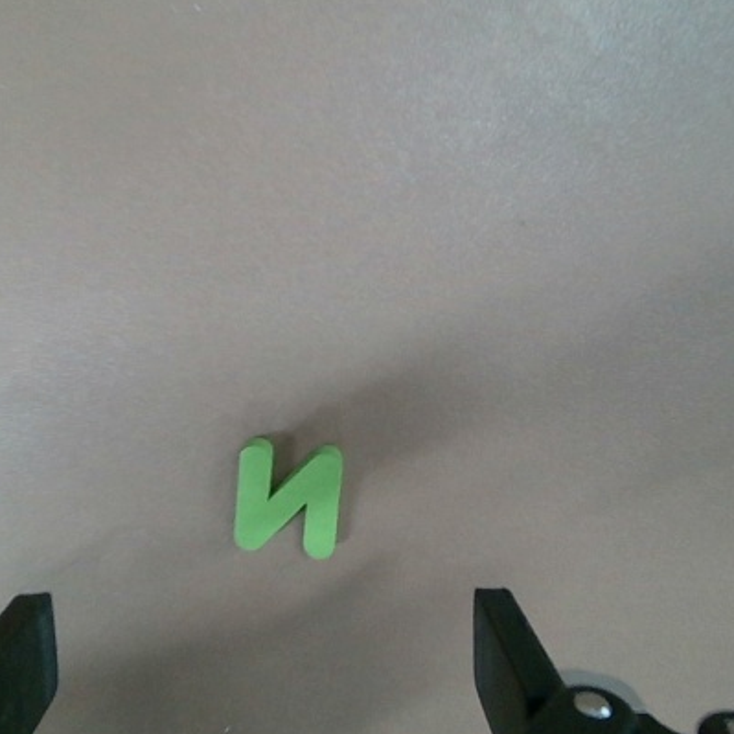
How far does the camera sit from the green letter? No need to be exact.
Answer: 20cm
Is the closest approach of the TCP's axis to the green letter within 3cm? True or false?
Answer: True
